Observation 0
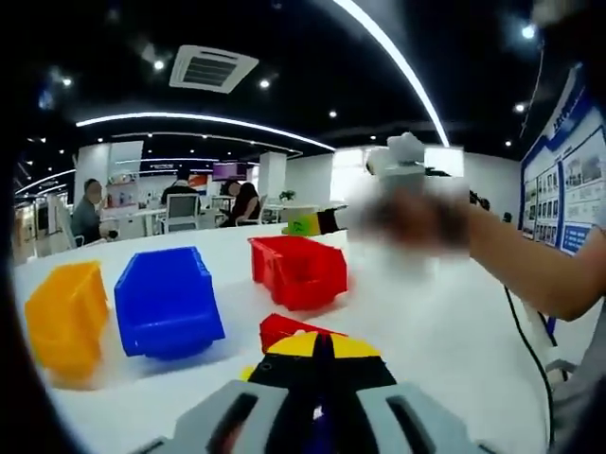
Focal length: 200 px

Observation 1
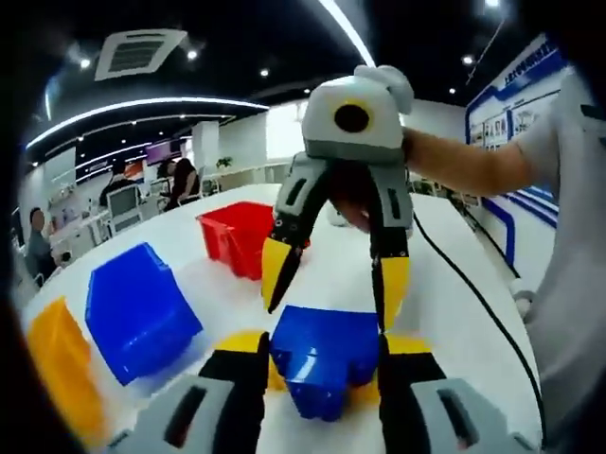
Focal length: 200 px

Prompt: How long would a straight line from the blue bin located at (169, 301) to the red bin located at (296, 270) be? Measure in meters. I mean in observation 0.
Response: About 0.25 m.

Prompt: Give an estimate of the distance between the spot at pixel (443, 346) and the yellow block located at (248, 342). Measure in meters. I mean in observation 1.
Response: They're about 0.18 m apart.

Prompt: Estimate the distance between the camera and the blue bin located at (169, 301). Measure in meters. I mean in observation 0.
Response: It's about 0.24 m away.

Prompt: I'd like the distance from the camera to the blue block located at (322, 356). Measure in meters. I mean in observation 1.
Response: About 0.09 m.

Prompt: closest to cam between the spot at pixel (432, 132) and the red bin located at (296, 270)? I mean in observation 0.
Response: The closer one is the red bin located at (296, 270).

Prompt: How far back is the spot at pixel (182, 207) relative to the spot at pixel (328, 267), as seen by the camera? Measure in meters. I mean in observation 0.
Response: 1.68 m, approximately.

